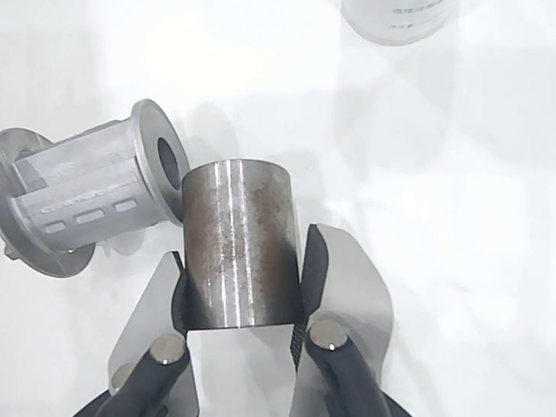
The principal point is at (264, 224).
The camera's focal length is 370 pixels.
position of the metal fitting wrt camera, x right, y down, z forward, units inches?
[-2.4, -0.6, 4.9]
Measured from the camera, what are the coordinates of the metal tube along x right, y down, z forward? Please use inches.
[-0.2, -0.1, 4.2]
